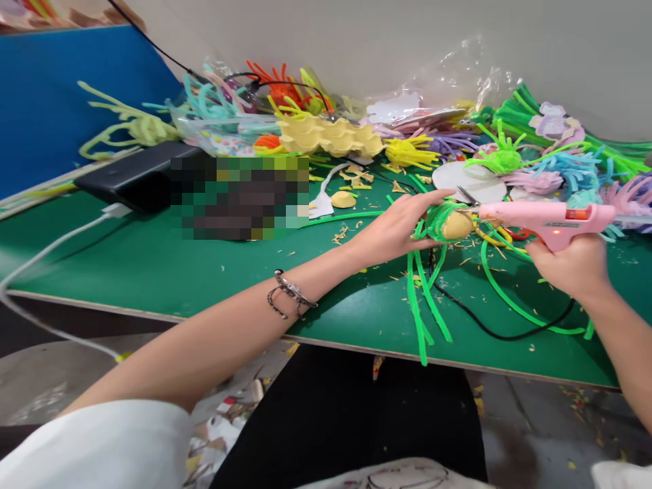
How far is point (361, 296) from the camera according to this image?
25.4 centimetres

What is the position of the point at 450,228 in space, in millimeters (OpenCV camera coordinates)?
(122, -22, 199)

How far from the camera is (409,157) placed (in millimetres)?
369

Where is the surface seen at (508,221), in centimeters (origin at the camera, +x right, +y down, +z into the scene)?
(16.2, -2.8, 16.1)

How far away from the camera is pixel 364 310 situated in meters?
0.24

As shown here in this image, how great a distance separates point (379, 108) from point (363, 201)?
0.932 ft

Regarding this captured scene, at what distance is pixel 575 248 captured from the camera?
0.451ft

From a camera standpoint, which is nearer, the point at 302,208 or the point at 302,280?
the point at 302,280

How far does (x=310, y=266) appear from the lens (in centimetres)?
23.5

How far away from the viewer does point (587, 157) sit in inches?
9.24

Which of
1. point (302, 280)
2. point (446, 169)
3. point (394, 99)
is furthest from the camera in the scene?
point (394, 99)

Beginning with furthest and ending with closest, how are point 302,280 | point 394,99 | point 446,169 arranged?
point 394,99 > point 446,169 > point 302,280

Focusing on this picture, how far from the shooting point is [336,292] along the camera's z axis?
262mm

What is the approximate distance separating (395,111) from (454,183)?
0.752 feet

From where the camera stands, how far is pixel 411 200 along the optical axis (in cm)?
20.0

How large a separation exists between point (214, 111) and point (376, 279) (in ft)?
1.51

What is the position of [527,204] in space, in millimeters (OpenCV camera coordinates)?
(167, -46, 145)

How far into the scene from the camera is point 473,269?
246mm

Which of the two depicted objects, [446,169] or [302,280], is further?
[446,169]

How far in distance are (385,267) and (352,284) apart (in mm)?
47

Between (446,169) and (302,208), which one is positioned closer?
(446,169)

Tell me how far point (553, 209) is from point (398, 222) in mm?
136

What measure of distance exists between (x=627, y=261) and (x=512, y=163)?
0.927 feet
